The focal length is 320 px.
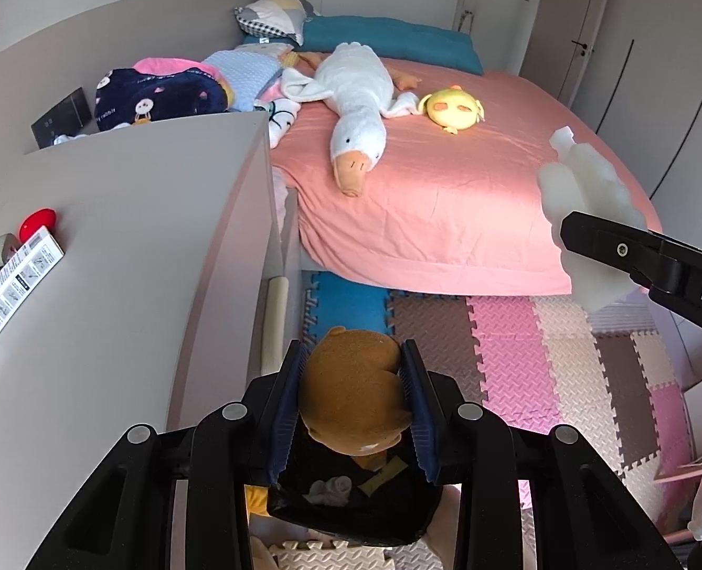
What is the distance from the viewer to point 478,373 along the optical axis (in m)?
0.945

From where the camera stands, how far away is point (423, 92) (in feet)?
3.782

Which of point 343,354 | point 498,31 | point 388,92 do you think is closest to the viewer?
point 343,354

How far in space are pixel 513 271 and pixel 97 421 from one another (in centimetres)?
110.9

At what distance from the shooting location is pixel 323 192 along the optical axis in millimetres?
766

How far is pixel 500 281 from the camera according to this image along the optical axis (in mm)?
1028

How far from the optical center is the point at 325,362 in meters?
0.101

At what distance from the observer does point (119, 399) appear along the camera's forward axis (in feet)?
0.461

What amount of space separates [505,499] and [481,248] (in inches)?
37.31

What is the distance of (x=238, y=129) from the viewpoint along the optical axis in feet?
1.040

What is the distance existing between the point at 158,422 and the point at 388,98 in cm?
107.0

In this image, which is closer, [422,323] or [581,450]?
[581,450]

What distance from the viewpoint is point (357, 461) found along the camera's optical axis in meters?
0.748

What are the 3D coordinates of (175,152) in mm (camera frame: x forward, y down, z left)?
(286, -138, 186)

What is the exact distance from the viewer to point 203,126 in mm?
322

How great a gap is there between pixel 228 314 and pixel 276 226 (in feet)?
0.886

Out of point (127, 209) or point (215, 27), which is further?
point (215, 27)

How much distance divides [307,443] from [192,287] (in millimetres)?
705

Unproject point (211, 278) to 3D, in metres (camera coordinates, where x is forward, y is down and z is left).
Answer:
(0.213, -0.004, 0.098)

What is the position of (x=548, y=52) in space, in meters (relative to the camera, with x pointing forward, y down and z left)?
(1.969, -2.126, -1.808)

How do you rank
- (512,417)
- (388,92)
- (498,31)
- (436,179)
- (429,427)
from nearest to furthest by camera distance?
(429,427) < (436,179) < (512,417) < (388,92) < (498,31)

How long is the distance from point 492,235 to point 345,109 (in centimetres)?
55.6

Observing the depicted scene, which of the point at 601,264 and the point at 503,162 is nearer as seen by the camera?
the point at 601,264
